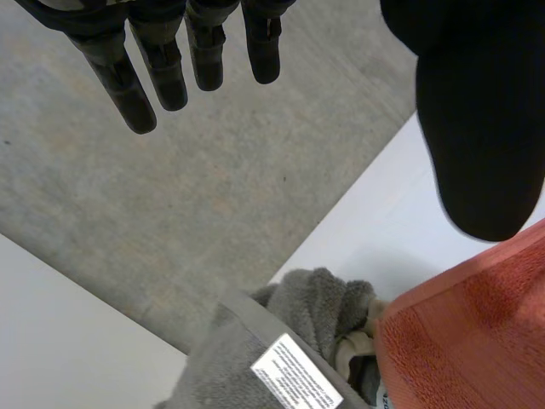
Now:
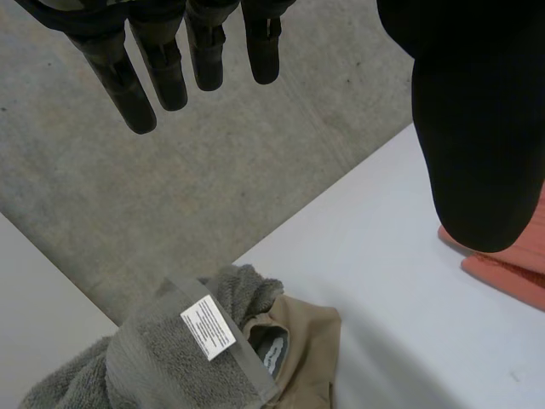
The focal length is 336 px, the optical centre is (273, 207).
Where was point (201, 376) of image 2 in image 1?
out of view
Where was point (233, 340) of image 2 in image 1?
[339, 398]
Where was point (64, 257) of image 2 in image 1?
[107, 288]
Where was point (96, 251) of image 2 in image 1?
[139, 275]
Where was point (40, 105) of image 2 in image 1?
[42, 128]
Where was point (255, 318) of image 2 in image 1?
[347, 340]
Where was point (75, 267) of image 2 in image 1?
[121, 296]
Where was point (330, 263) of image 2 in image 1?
[423, 243]
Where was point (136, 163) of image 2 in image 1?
[159, 169]
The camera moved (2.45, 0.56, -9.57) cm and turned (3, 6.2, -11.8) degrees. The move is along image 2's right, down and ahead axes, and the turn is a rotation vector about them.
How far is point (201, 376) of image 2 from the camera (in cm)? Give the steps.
In image 1: out of view, so can't triangulate
Depth: about 26.3 cm
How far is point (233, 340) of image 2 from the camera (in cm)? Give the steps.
In image 1: (339, 398)
Lens distortion: small
With the camera's turn undone = (339, 398) rotated by (-3, -6.2, 11.8) degrees = (261, 426)
Shift in y = 426 - 340 = 86 px
Pixels from centre = 426 - 207 = 219 px
Depth = (focal length * move down - pixels from centre * move ahead) / shift = (336 * 0.56 - 219 * (-9.57)) / 86 = (188.16 - (-2095.83)) / 86 = 2283.99 / 86 = 26.6 cm
